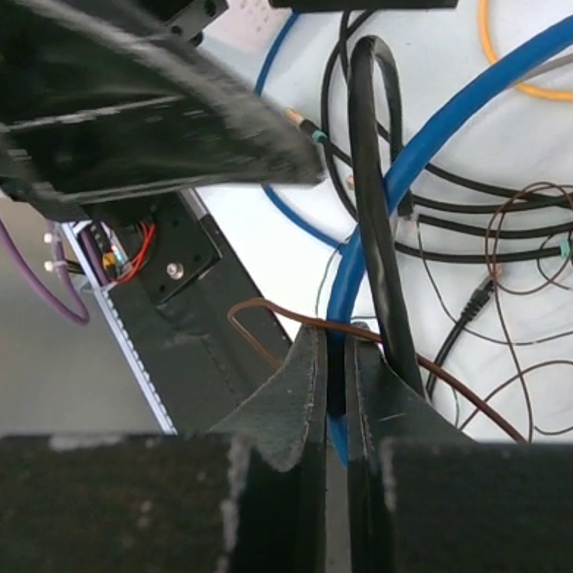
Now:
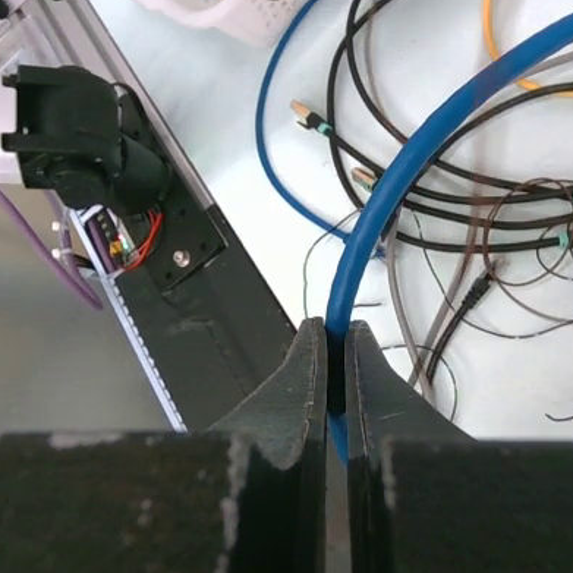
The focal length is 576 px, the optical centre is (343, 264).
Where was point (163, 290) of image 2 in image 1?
[157, 304]
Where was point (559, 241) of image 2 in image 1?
[560, 250]
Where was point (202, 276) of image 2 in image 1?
[197, 288]
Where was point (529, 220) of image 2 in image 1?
[530, 229]
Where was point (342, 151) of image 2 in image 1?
[337, 159]
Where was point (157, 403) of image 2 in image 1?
[153, 418]
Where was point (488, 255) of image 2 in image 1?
[489, 264]
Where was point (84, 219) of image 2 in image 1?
[76, 230]
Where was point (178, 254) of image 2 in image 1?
[171, 266]
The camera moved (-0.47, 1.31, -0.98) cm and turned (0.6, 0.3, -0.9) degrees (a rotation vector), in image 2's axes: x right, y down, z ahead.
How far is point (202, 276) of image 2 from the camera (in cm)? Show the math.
In image 1: (197, 288)
Lens distortion: small
Without the rotation = (197, 288) rotated by (-0.6, -0.3, 0.9) degrees = (193, 292)
Parallax in y = 292 - 276 = 16 px
Pixels from centre = 292 - 264 = 28 px
Depth = (focal length · move down - pixels from centre · move ahead) / parallax = (576 · 1.31 - 28 · (-0.98)) / 16 = (754.56 - (-27.44)) / 16 = 782 / 16 = 48.9 cm
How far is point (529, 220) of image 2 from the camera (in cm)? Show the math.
In image 1: (530, 229)
Lens distortion: small
Without the rotation = (530, 229) rotated by (-0.6, -0.3, 0.9) degrees = (527, 238)
Parallax in y = 238 - 220 = 18 px
Pixels from centre = 238 - 264 = -26 px
Depth = (focal length · move down - pixels from centre · move ahead) / parallax = (576 · 1.31 - (-26) · (-0.98)) / 18 = (754.56 - 25.48) / 18 = 729.08 / 18 = 40.5 cm
